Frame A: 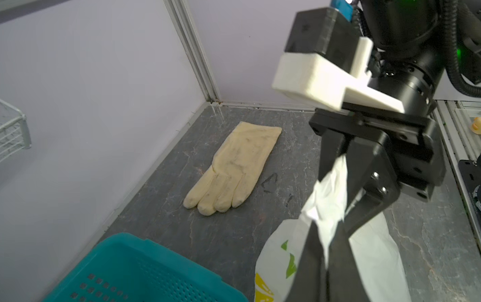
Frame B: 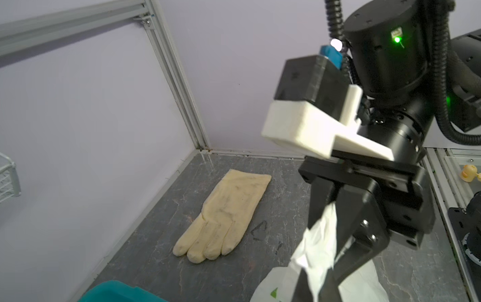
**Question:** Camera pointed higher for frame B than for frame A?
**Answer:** Yes.

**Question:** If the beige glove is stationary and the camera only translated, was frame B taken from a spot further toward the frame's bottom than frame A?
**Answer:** No.

